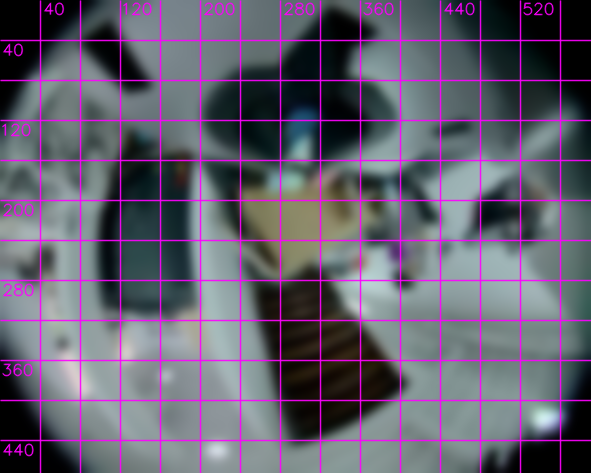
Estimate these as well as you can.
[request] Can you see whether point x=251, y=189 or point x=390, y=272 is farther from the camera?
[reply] point x=390, y=272
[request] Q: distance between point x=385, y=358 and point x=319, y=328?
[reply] 0.95 m
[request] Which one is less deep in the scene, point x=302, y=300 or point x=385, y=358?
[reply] point x=385, y=358
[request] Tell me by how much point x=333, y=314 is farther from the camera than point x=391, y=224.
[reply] 1.12 m
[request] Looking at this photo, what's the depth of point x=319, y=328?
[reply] 1.79 m
